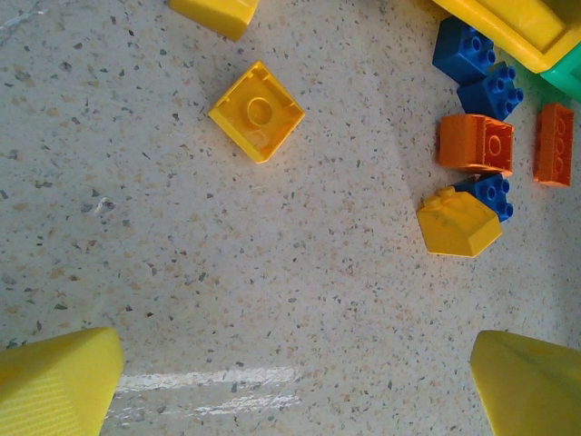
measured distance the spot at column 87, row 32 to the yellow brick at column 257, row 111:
7 cm
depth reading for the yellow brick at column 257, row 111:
15 cm
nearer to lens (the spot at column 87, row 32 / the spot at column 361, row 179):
The spot at column 87, row 32
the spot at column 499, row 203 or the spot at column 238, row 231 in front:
The spot at column 238, row 231
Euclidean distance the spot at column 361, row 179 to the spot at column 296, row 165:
4 cm
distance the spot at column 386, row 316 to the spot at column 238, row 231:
11 cm
